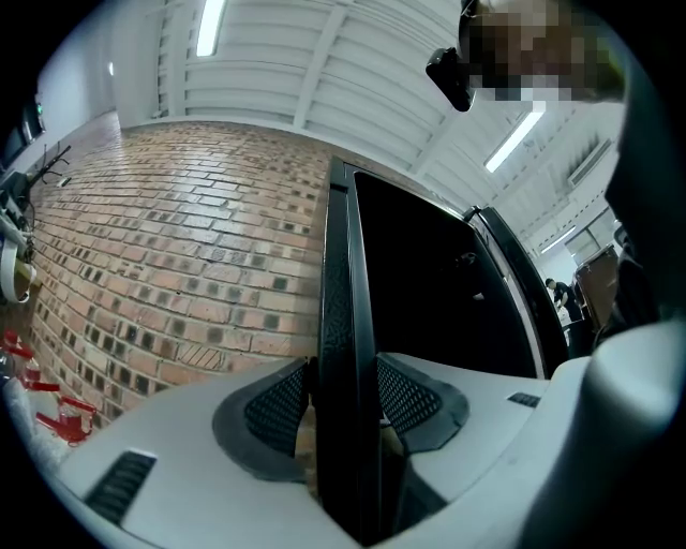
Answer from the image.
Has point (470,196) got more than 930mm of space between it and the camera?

Yes

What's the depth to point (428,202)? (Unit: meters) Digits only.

0.261

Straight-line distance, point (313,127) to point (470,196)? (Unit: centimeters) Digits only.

238.9

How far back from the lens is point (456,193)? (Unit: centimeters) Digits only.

196.5

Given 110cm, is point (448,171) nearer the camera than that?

No

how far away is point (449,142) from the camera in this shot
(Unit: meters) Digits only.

1.398

